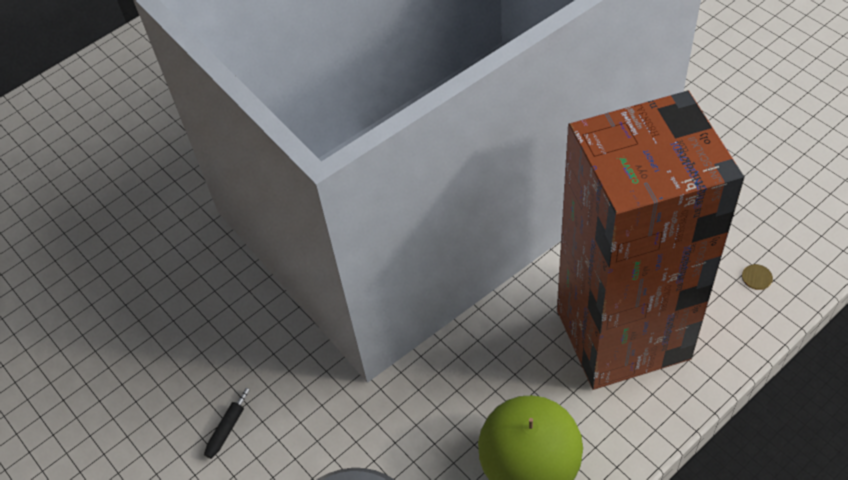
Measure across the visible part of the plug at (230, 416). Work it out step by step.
Physical size ~ 5.4 cm
Opposite edges: (207, 457), (248, 388)
Size in the image = sqrt((248 - 207)**2 + (457 - 388)**2) = 80 px
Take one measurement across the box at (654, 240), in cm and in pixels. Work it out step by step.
Physical size ~ 10.3 cm
Opposite edges: (561, 235), (724, 245)
Size in the image = sqrt((724 - 561)**2 + (245 - 235)**2) = 163 px
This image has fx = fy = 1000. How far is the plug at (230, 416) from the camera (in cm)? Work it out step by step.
Distance from the camera = focal length * physical size / size in the image = 1000 * 5.4 / 80 = 67.5 cm
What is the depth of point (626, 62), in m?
0.650
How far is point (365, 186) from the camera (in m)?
0.550
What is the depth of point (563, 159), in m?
0.677
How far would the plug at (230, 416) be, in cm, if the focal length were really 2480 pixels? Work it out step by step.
Distance from the camera = focal length * physical size / size in the image = 2480 * 5.4 / 80 = 167.4 cm
